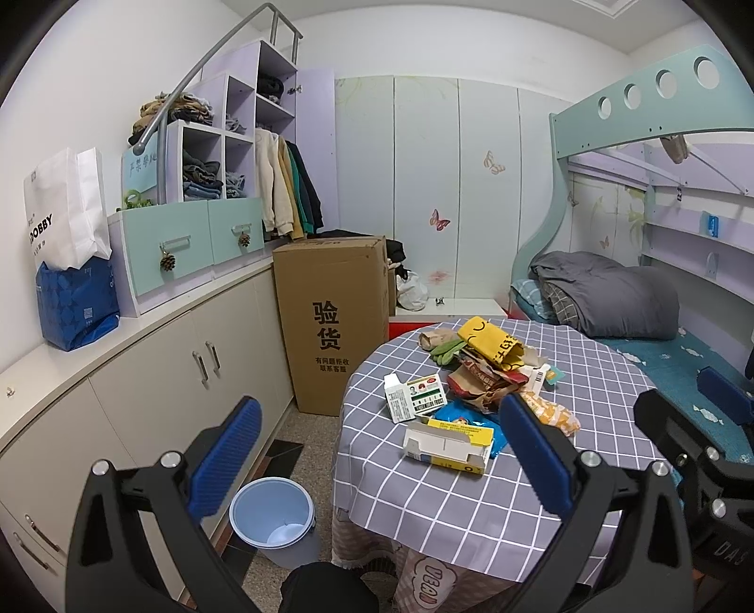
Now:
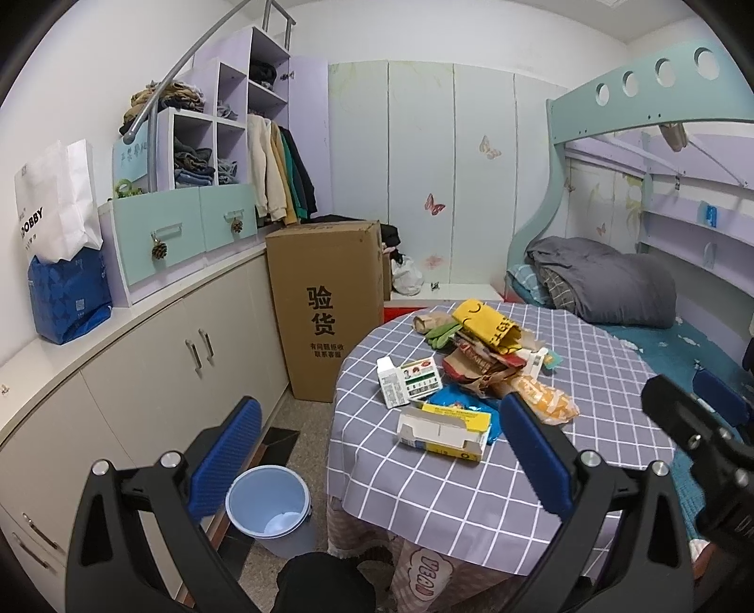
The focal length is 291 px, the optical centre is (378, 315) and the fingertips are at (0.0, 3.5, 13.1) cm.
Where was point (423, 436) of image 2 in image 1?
[428, 450]
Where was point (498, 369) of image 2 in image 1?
[501, 385]
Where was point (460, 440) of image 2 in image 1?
[464, 453]
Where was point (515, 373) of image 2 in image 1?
[518, 389]
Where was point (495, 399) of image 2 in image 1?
[498, 413]
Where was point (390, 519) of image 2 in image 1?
[396, 529]
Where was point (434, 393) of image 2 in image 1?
[439, 408]
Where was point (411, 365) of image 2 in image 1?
[417, 381]
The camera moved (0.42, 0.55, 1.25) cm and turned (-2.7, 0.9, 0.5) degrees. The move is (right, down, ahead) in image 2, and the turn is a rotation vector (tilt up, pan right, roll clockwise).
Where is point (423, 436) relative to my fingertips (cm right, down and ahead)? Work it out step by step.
Match in image 1: (428, 450)
Lens distortion: small
Without the rotation = (428, 450) rotated by (2.7, -0.9, -0.5) degrees = (423, 433)
Shift in y = 433 - 436 = -3 px, too small to triangulate
Depth by eye ≈ 28.0 cm
Right of the camera ≈ 4.6 cm
Down from the camera ≈ 12.5 cm
From the fingertips = (right, down, depth) - fingertips = (4.6, 12.5, 28.0) - (0.0, 3.5, 13.1) = (4.6, 9.0, 14.9) cm
Between the fingers? no
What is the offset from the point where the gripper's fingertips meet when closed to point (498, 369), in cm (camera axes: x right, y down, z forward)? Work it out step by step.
Match in image 1: (501, 385)
Lens distortion: small
Without the rotation = (501, 385) rotated by (2.7, -0.9, -0.5) degrees = (495, 369)
Shift in x = 495 - 498 = -3 px, too small to triangulate
Depth by eye ≈ 33.4 cm
Right of the camera ≈ 14.9 cm
Down from the camera ≈ 6.7 cm
From the fingertips = (right, down, depth) - fingertips = (14.9, 6.7, 33.4) - (0.0, 3.5, 13.1) = (14.9, 3.2, 20.3) cm
Between the fingers? no
